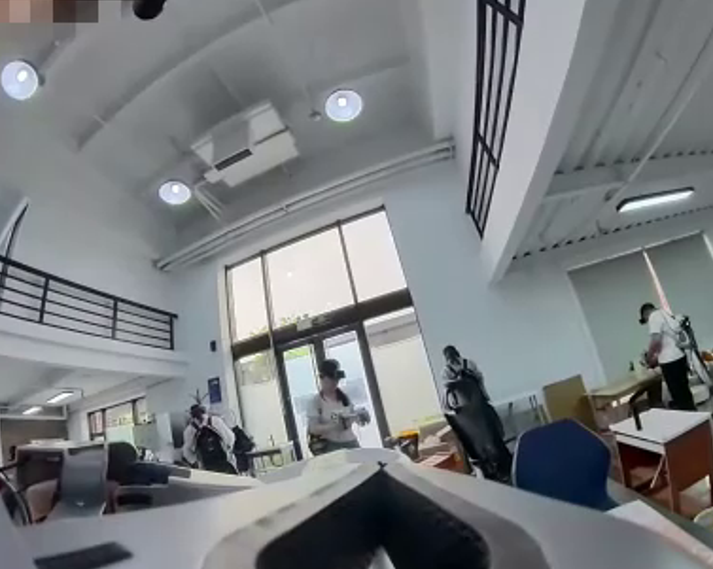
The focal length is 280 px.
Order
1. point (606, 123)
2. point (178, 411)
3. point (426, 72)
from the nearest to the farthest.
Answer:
point (606, 123), point (426, 72), point (178, 411)

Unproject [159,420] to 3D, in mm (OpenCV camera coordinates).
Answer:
(-3340, 2150, 3990)

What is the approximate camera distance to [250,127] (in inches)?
145.75

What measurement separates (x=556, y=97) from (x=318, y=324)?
13.471 ft

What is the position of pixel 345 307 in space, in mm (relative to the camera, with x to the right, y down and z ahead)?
(-185, 360, 4547)

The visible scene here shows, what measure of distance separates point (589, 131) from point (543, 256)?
7.717 ft

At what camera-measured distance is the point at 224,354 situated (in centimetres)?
460.0

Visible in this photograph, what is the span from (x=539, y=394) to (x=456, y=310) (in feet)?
5.178

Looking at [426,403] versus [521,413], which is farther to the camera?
[426,403]

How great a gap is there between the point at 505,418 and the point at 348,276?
3.150 meters

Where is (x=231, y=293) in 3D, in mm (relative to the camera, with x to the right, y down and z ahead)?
(-2370, 146, 5270)

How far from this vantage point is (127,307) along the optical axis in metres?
4.260

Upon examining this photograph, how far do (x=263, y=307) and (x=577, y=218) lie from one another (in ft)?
16.140

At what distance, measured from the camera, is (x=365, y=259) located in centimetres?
476.1

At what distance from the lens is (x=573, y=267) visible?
11.323ft

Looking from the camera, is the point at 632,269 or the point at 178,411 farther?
the point at 178,411

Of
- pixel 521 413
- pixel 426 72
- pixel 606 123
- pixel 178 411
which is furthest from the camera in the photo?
pixel 178 411

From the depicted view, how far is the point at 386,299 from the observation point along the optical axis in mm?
4384

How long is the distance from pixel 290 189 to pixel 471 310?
143.89 inches

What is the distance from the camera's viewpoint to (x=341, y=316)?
14.799 feet

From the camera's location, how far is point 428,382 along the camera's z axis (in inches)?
152.07

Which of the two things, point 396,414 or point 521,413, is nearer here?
point 521,413

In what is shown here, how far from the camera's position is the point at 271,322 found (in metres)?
4.813
